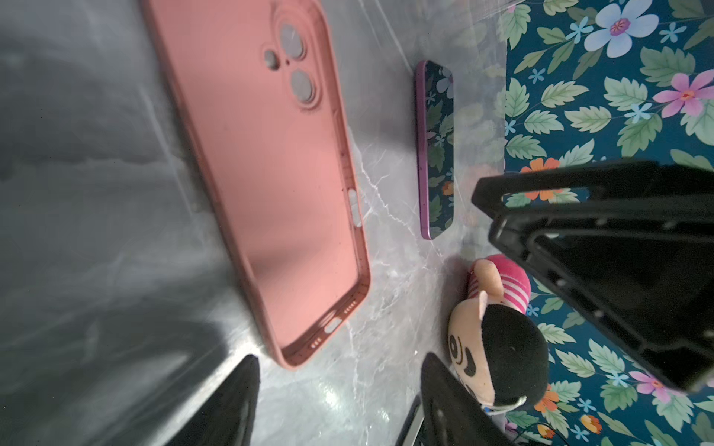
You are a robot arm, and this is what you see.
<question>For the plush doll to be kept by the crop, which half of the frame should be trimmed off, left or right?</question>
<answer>Left</answer>
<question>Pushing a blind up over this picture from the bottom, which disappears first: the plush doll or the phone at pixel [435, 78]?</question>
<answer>The plush doll</answer>
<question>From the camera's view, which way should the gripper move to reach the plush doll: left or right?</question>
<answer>Right</answer>
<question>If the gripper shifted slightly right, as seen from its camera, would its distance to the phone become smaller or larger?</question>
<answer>Smaller</answer>
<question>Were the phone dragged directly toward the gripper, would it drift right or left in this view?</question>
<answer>Left</answer>
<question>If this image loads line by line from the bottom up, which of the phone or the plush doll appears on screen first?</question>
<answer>The plush doll</answer>
